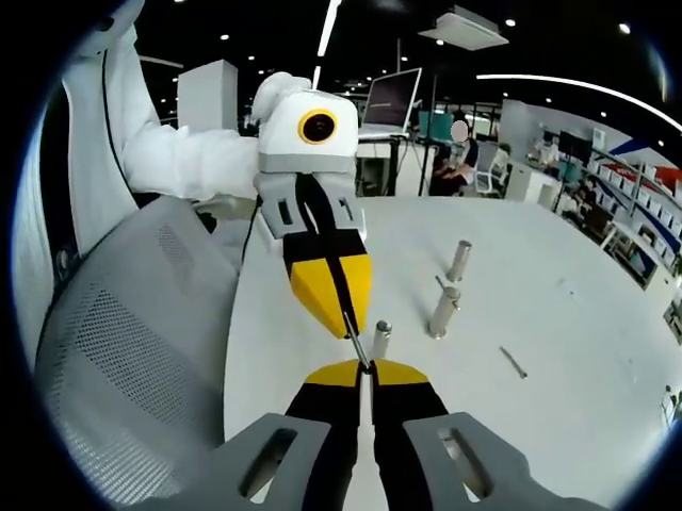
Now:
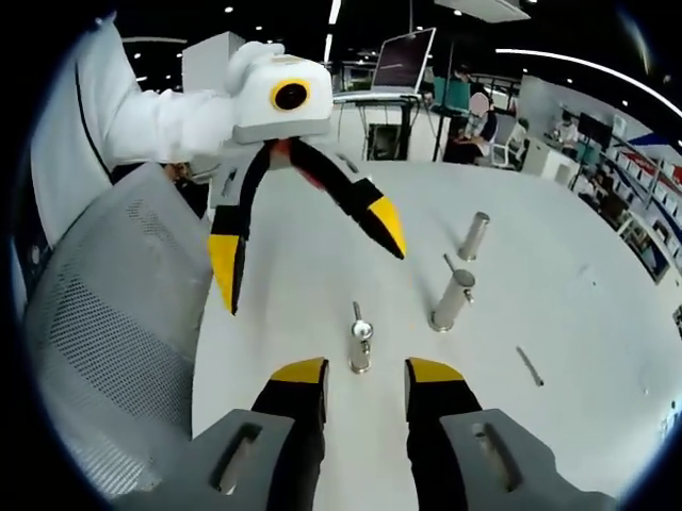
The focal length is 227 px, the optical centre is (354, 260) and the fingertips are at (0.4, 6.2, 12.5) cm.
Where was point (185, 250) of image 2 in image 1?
[208, 276]
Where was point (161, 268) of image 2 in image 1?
[186, 290]
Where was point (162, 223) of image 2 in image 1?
[187, 248]
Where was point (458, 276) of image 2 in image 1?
[447, 291]
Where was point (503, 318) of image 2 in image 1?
[487, 325]
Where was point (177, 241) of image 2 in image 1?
[200, 266]
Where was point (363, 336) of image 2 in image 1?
[387, 335]
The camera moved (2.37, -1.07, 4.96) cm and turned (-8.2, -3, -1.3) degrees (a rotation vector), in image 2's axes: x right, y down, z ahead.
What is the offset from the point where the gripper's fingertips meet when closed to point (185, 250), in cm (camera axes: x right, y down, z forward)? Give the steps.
In image 1: (208, 276)
Lens distortion: too large to triangulate
Depth by eye ≈ 23.0 cm
Right of the camera ≈ -21.5 cm
Down from the camera ≈ -1.3 cm
Offset = (right, down, depth) - fingertips = (-21.5, -1.3, 23.0) - (0.4, 6.2, 12.5) = (-21.9, -7.5, 10.5) cm
Would the fingertips close on that exact spot? no
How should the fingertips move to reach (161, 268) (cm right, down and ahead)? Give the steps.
In image 1: (186, 290)
Lens distortion: too large to triangulate
Depth by eye ≈ 18.9 cm
Right of the camera ≈ -22.2 cm
Down from the camera ≈ 1.0 cm
Offset = (right, down, depth) - fingertips = (-22.2, 1.0, 18.9) - (0.4, 6.2, 12.5) = (-22.6, -5.2, 6.4) cm
Would the fingertips close on that exact spot? no
